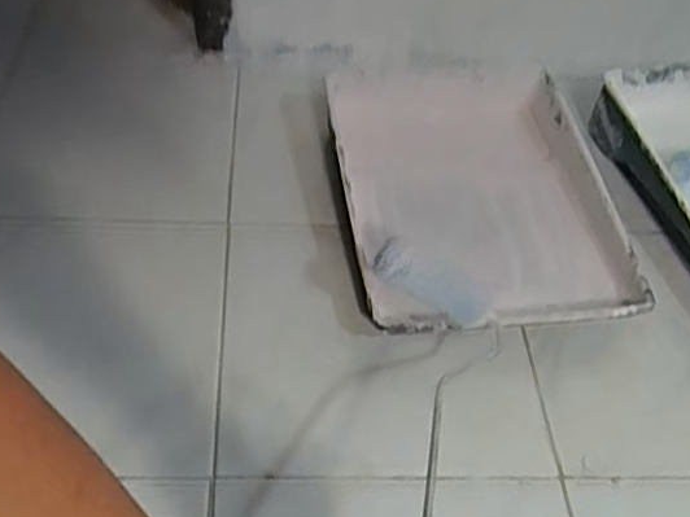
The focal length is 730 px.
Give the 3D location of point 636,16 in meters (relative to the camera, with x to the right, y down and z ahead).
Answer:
(0.423, -0.353, 1.105)

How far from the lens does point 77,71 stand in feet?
3.294

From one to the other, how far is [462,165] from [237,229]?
294 millimetres

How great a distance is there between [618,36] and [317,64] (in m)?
0.451

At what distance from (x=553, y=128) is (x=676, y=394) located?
36.5cm

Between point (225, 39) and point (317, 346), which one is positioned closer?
point (317, 346)

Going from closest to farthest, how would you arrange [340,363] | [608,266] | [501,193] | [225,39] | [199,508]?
[199,508]
[340,363]
[608,266]
[501,193]
[225,39]

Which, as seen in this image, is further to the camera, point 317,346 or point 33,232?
point 33,232

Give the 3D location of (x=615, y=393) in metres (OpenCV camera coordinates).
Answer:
(0.269, 0.135, 0.742)

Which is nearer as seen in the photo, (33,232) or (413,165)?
(33,232)

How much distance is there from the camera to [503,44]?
110.4 centimetres

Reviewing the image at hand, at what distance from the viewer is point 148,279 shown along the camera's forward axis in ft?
2.554

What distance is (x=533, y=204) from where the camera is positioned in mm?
872

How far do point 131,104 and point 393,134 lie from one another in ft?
1.361

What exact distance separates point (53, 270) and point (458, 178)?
0.486 metres

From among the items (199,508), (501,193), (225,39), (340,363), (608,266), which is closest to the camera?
(199,508)

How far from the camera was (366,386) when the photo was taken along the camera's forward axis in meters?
0.701

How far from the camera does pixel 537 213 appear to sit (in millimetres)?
865

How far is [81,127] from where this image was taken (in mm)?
1109

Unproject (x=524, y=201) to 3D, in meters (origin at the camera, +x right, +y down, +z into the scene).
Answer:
(0.211, -0.067, 0.877)

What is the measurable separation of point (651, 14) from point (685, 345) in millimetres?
567

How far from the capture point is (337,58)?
1.125 meters

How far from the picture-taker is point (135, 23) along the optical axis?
99.2 centimetres
